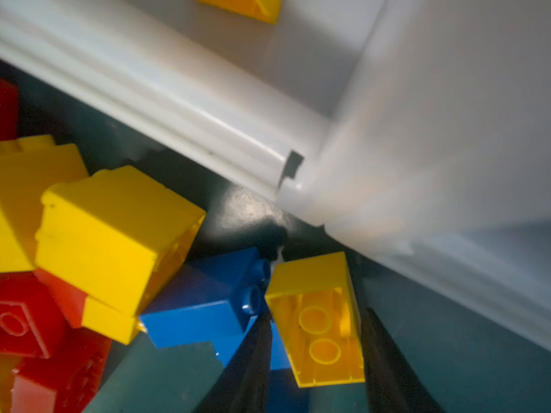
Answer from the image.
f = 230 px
### From the camera's view, to catch the yellow lego at 311,300 before it topples sideways into the yellow brick at 118,230, put the support on its left or right side?
left

### Reading this photo left to right like a line of text, which comes first, the yellow lego at 311,300 or the blue lego at 205,306?
the blue lego

### If this photo were rotated 90 degrees counterclockwise, would the yellow brick at 118,230 be above or below the blue lego at 205,306?
below

